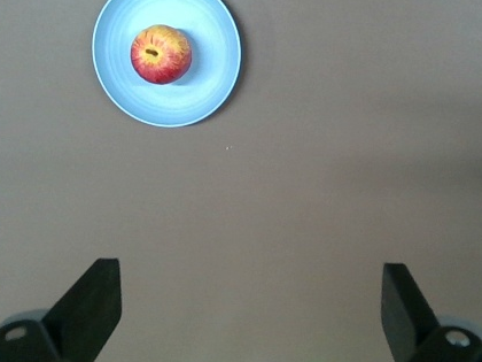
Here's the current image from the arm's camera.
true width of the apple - 7.3 centimeters
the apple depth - 54.1 centimeters
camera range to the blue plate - 58.5 centimeters
